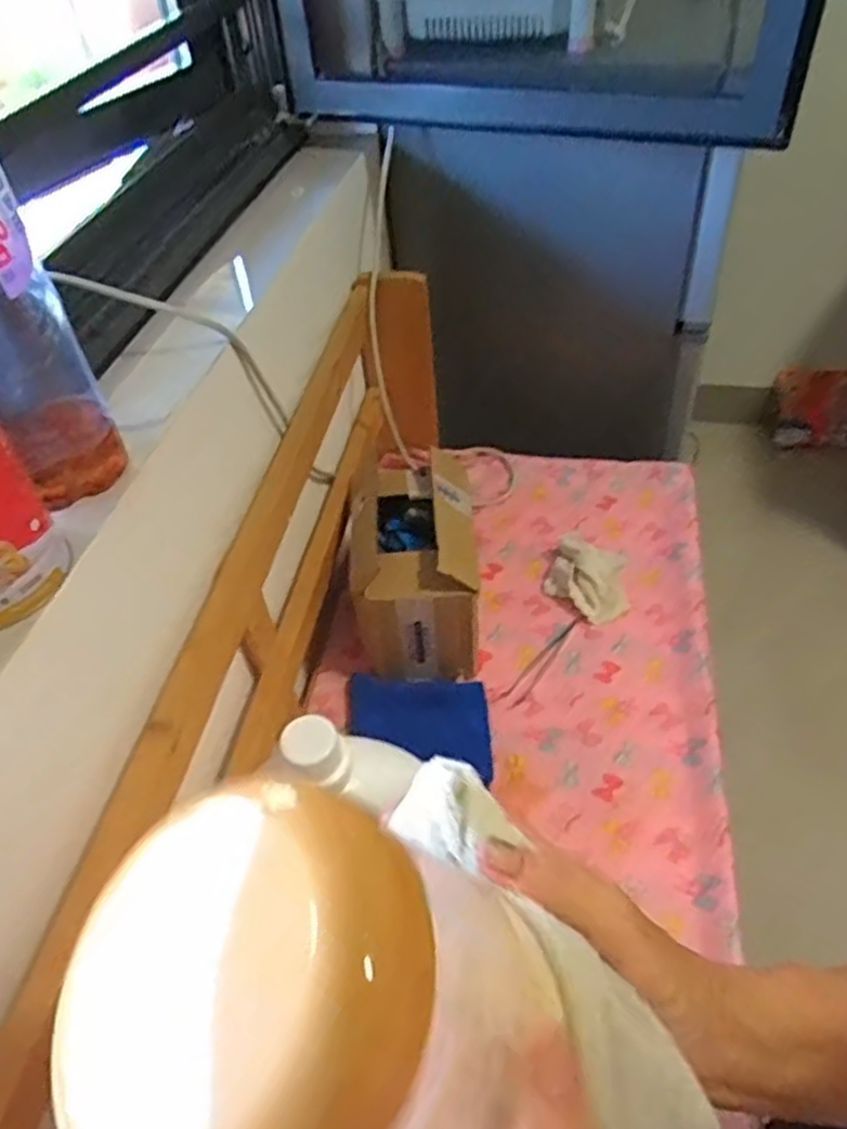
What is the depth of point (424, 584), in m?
0.874
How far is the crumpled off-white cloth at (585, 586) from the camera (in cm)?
101.9
